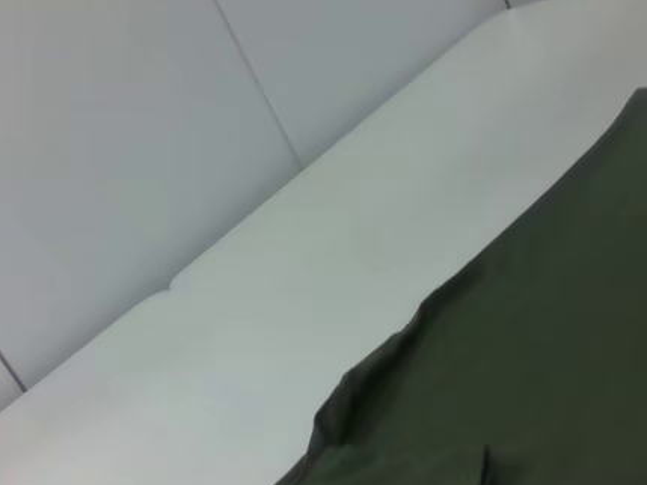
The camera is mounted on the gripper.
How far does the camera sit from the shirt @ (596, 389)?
427 mm.
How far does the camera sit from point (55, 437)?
679 mm.
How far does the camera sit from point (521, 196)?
664 mm.
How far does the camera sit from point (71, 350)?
851 mm.
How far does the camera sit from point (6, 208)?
817 mm.
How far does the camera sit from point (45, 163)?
841 mm.
